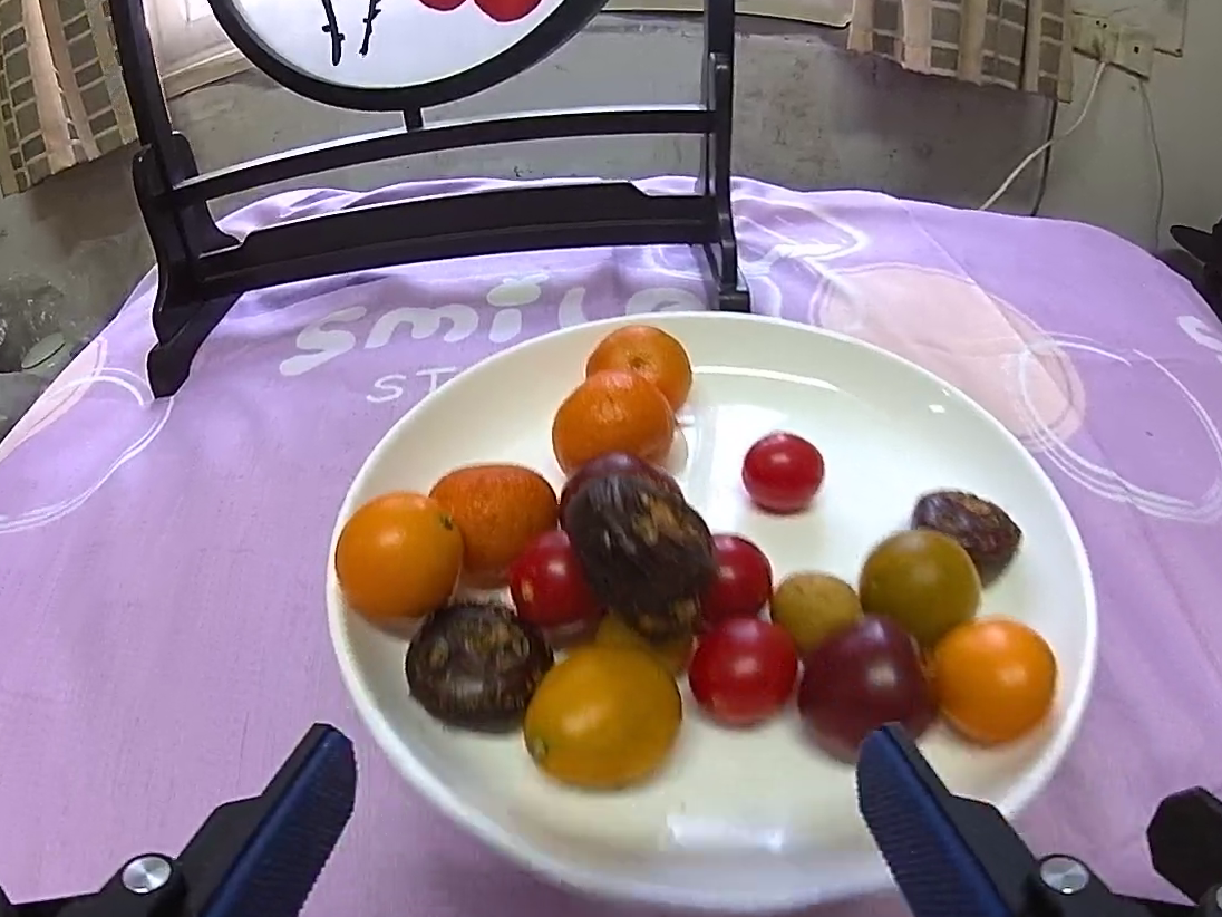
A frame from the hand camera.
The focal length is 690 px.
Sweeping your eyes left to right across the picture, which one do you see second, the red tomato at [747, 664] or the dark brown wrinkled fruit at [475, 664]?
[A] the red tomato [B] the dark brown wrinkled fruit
A

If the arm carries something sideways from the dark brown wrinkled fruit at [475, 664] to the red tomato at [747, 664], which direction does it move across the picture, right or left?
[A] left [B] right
B

